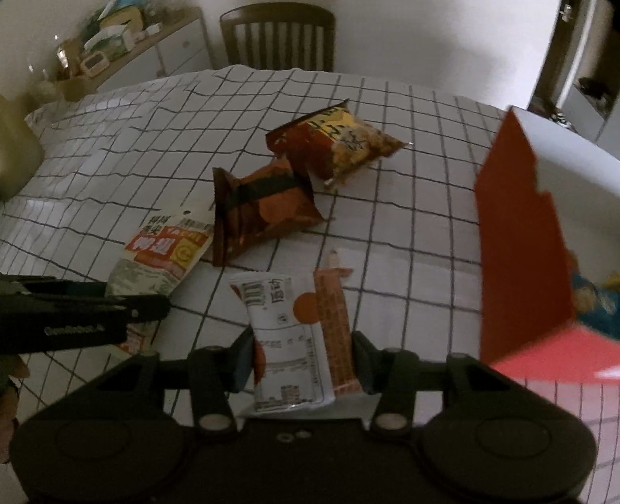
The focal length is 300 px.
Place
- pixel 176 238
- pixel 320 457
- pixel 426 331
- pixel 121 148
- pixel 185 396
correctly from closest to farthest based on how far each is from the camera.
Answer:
pixel 320 457, pixel 185 396, pixel 426 331, pixel 176 238, pixel 121 148

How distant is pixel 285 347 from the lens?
0.423 feet

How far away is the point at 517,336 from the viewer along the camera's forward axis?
6.01 inches

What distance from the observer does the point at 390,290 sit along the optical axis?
23.3 centimetres

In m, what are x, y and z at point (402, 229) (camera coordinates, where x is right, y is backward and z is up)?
(0.085, -0.265, 0.021)

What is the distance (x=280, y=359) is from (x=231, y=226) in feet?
0.454

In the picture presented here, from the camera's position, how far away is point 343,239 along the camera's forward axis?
26.1 centimetres

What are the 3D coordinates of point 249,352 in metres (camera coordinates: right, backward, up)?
(-0.026, -0.119, -0.042)

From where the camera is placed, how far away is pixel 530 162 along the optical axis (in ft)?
0.558

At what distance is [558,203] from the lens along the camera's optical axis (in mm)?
141

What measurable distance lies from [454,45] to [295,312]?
1.131 meters

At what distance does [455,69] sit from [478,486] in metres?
1.217

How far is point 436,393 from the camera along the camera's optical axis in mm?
185

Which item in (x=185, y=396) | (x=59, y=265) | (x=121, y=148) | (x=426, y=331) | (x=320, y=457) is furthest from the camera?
(x=121, y=148)

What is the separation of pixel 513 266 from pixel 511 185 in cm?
7.0

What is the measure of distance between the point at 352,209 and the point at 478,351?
0.170 meters

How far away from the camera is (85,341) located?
10.6 cm

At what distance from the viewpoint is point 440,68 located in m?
0.882

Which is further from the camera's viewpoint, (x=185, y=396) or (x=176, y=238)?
(x=176, y=238)

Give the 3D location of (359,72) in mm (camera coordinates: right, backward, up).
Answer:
(190, -987, 688)

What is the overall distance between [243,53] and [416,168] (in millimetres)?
1024

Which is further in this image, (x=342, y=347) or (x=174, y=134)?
(x=174, y=134)

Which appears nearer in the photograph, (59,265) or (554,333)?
(554,333)
